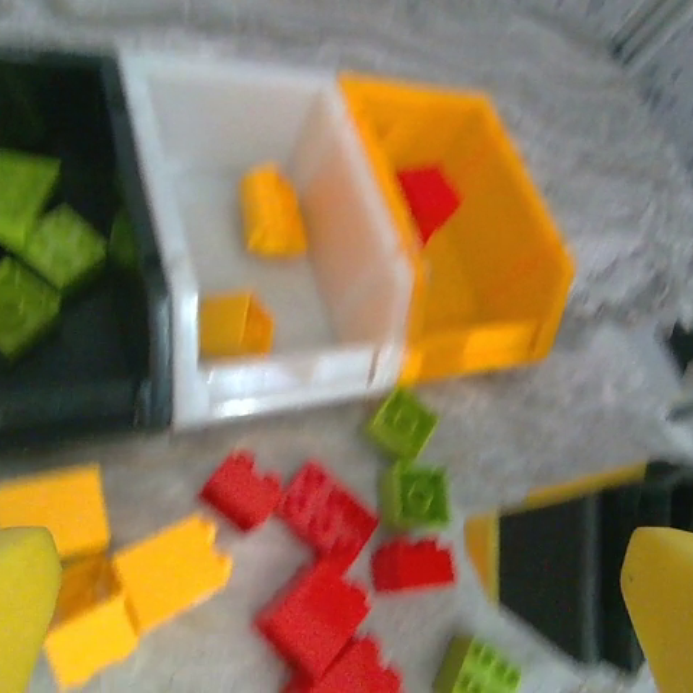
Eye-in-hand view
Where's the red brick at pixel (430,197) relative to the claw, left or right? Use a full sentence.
The red brick at pixel (430,197) is positioned to the gripper's right.
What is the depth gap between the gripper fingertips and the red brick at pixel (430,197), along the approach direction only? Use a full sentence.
Counting only the direction the gripper points, the red brick at pixel (430,197) is ahead of the jaw tips by 27.3 cm.
